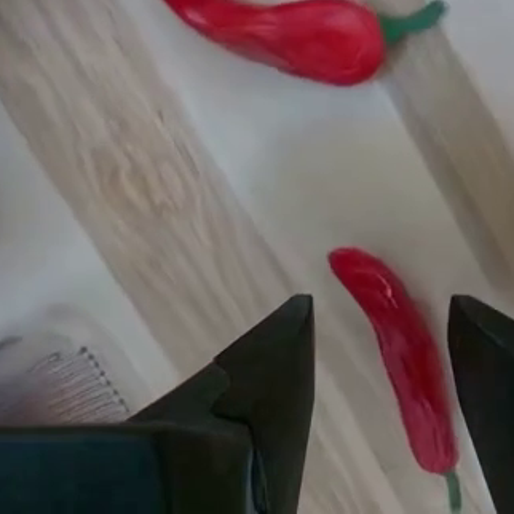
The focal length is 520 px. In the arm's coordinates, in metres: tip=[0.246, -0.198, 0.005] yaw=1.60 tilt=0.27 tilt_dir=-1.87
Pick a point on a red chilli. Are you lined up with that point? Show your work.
Red chilli: at (372, 283)
Where the gripper would land: (388, 306)
Gap right in the image ≈ -0.004 m
Gap up in the image ≈ 0.006 m
Image right, in the arm's axes = (cos(yaw), sin(yaw)) = (cos(1.60), sin(1.60)) = (-0.029, 1.000)
Image up, in the arm's axes = (-sin(yaw), cos(yaw)) = (-1.000, -0.029)
Move = gap right × image right + gap up × image up = -0.004 × (-0.029, 1.000) + 0.006 × (-1.000, -0.029) = (-0.006, -0.004) m
Target = tip + move = (0.246, -0.198) + (-0.006, -0.004) = (0.240, -0.202) m
Distance to move = √((-0.006)² + (-0.004)²) = 0.007 m
Lined up (within 0.02 m)? 0.007 < 0.02, so yes
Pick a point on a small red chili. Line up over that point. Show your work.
Small red chili: at (320, 37)
Where the gripper would land: (388, 306)
Gap right in the image ≈ -0.013 m
Gap up in the image ≈ 0.057 m
Image right, in the arm's axes = (cos(yaw), sin(yaw)) = (cos(1.60), sin(1.60)) = (-0.029, 1.000)
Image up, in the arm's axes = (-sin(yaw), cos(yaw)) = (-1.000, -0.029)
Move = gap right × image right + gap up × image up = -0.013 × (-0.029, 1.000) + 0.057 × (-1.000, -0.029) = (-0.057, -0.015) m
Target = tip + move = (0.246, -0.198) + (-0.057, -0.015) = (0.189, -0.213) m
Distance to move = √((-0.057)² + (-0.015)²) = 0.059 m
Lined up before the move (within 0.02 m)? 0.059 ≥ 0.02, so no
